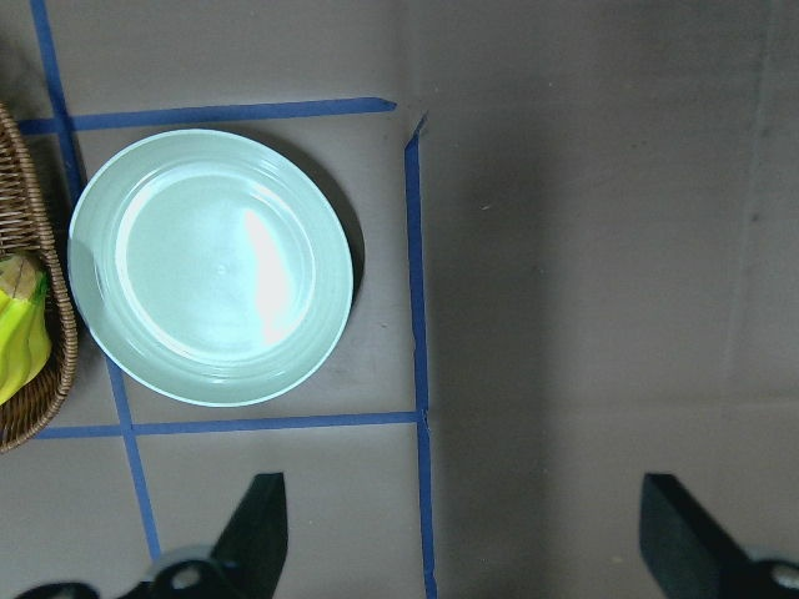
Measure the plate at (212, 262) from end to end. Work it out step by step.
Real size ≈ 19.6 cm
Opposite edges: (69, 267), (351, 267)
Size in the image = 351 − 69 = 282 px
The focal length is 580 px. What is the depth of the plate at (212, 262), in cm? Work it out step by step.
Distance from the camera = focal length × real size ÷ size in the image = 580 × 19.6 ÷ 282 = 40.3 cm
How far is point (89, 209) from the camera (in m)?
0.394
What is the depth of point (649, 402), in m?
0.456
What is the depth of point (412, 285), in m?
0.427
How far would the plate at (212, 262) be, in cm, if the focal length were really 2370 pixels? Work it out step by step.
Distance from the camera = focal length × real size ÷ size in the image = 2370 × 19.6 ÷ 282 = 164.7 cm
